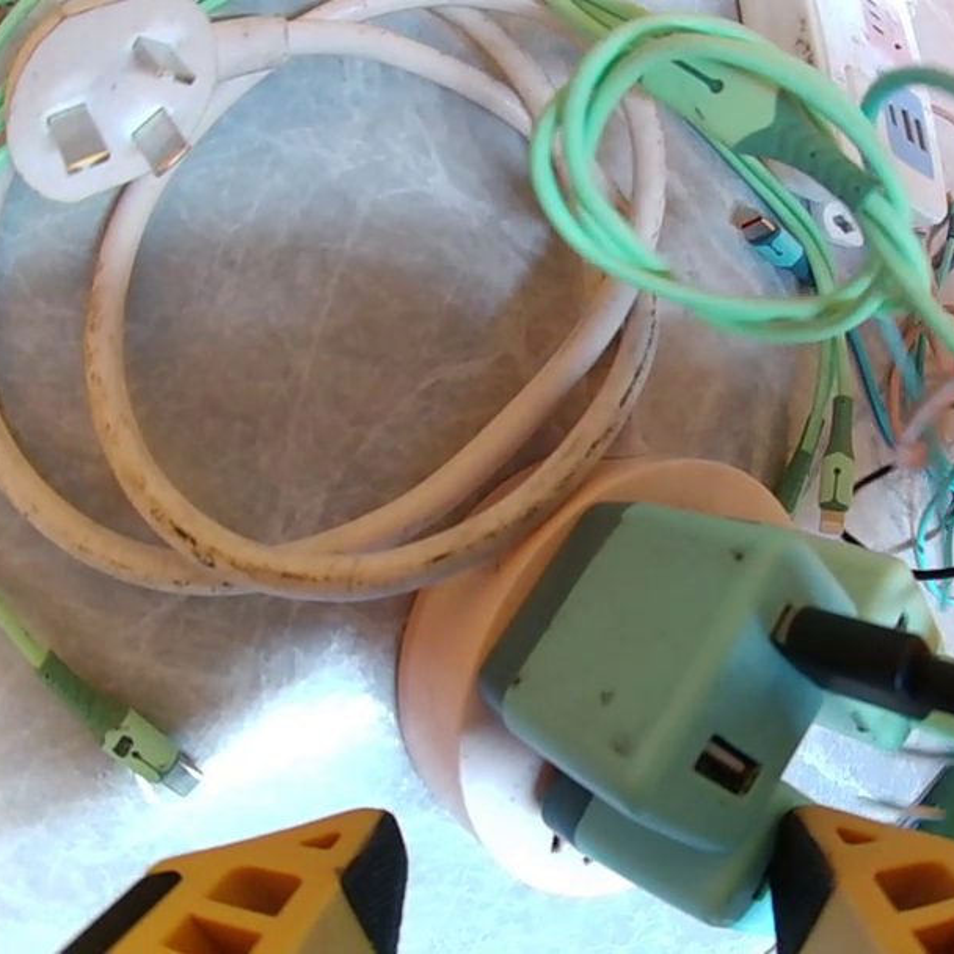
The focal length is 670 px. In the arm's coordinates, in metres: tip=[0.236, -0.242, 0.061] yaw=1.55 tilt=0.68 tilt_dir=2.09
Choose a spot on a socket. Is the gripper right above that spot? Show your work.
Socket: at (458, 689)
Going straight down, the gripper lands at: (510, 762)
Gap right in the picture ~ -0.008 m
Gap up in the picture ~ 0.015 m
Picture right, in the arm's axes = (cos(yaw), sin(yaw)) = (cos(1.55), sin(1.55)) = (0.021, 1.000)
Picture up, in the arm's axes = (-sin(yaw), cos(yaw)) = (-1.000, 0.021)
Move = gap right * picture right + gap up * picture up = -0.008 * (0.021, 1.000) + 0.015 * (-1.000, 0.021) = (-0.015, -0.008) m
Goal = tip + move = (0.236, -0.242) + (-0.015, -0.008) = (0.221, -0.250) m
Distance to move = sqrt((-0.015)**2 + (-0.008)**2) = 0.017 m
Lined up (within 0.02 m)? 0.017 < 0.02, so yes
